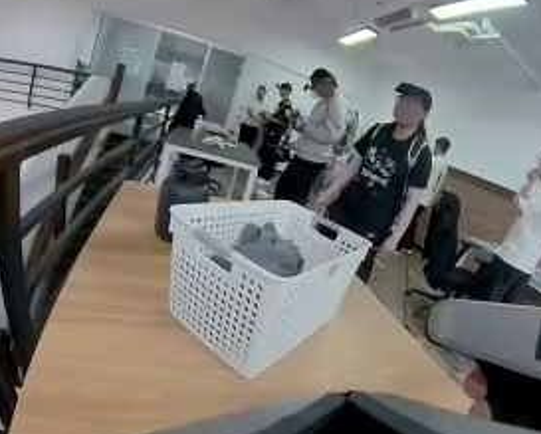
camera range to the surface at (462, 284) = 2.00 meters
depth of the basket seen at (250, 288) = 0.40 meters
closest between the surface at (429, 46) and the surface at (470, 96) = The surface at (470, 96)
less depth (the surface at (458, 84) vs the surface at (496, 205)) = The surface at (496, 205)
